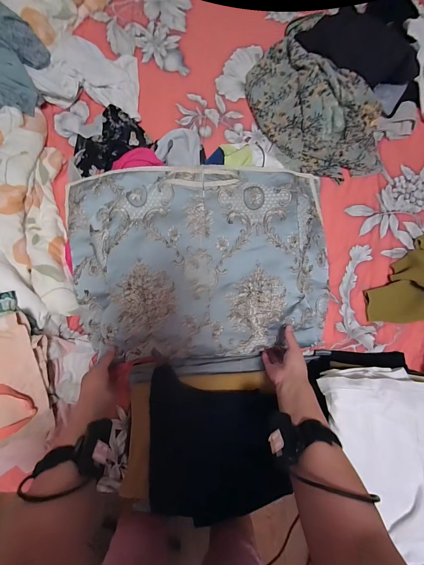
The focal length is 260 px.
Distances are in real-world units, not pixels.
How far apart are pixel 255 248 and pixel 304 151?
0.33 m

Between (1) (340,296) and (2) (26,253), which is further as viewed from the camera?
(1) (340,296)

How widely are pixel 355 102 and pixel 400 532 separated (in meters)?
0.90

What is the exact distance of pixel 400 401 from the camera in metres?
0.50

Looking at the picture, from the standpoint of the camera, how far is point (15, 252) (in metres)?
0.58

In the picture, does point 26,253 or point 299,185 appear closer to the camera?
point 26,253

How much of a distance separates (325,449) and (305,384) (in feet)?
0.38

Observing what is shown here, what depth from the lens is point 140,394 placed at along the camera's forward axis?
0.57 metres

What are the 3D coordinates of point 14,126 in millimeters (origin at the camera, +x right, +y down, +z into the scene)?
(-467, -368, 618)

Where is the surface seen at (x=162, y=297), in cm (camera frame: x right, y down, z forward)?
(-10.7, 3.3, 56.3)

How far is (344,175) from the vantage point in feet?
2.27

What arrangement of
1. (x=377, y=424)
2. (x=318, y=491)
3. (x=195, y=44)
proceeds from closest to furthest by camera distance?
1. (x=318, y=491)
2. (x=377, y=424)
3. (x=195, y=44)

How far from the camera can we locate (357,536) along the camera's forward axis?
29.3 centimetres

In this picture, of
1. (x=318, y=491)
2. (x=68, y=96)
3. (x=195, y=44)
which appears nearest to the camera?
(x=318, y=491)

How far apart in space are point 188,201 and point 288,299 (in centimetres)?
31.8

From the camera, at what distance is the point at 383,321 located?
2.190ft

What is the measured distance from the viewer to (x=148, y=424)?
554 mm

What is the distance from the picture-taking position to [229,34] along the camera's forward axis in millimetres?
743

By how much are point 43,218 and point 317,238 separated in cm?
66.5

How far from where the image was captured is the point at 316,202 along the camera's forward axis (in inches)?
26.96

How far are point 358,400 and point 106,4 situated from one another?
1.17 m

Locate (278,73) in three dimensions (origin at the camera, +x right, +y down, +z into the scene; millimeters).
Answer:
(179, -560, 699)

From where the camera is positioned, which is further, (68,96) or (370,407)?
(68,96)
